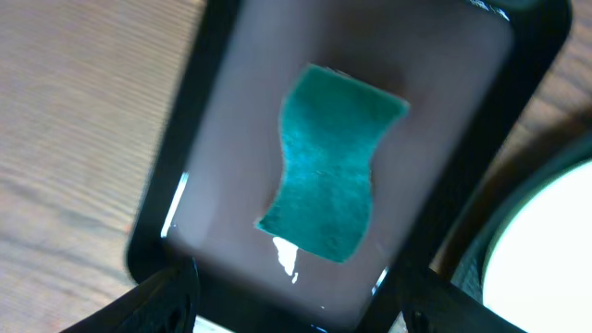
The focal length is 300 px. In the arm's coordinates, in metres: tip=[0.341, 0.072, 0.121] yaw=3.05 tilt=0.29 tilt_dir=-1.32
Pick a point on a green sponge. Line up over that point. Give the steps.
Green sponge: at (329, 176)
Where the gripper would land: (312, 189)
Gap right in the picture ≈ 0.011 m
Gap up in the picture ≈ 0.009 m
Picture right, in the arm's axes = (cos(yaw), sin(yaw)) = (cos(3.05), sin(3.05)) = (-0.996, 0.091)
Picture up, in the arm's axes = (-sin(yaw), cos(yaw)) = (-0.091, -0.996)
Move = gap right · picture right + gap up · picture up = 0.011 · (-0.996, 0.091) + 0.009 · (-0.091, -0.996) = (-0.012, -0.008) m
New position = tip + move = (0.341, 0.072) + (-0.012, -0.008) = (0.329, 0.064) m
Length of the move = √((-0.012)² + (-0.008)²) = 0.014 m
Already lined up (within 0.02 m)? 0.014 < 0.02, so yes
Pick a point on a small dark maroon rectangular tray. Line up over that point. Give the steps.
Small dark maroon rectangular tray: at (231, 139)
Where the gripper would land: (312, 189)
Gap right in the picture ≈ -0.063 m
Gap up in the picture ≈ 0.029 m
Picture right, in the arm's axes = (cos(yaw), sin(yaw)) = (cos(3.05), sin(3.05)) = (-0.996, 0.091)
Picture up, in the arm's axes = (-sin(yaw), cos(yaw)) = (-0.091, -0.996)
Move = gap right · picture right + gap up · picture up = -0.063 · (-0.996, 0.091) + 0.029 · (-0.091, -0.996) = (0.060, -0.035) m
New position = tip + move = (0.341, 0.072) + (0.060, -0.035) = (0.401, 0.037) m
Length of the move = √(0.060² + (-0.035)²) = 0.069 m
Already lined up (within 0.02 m)? 0.069 ≥ 0.02, so no
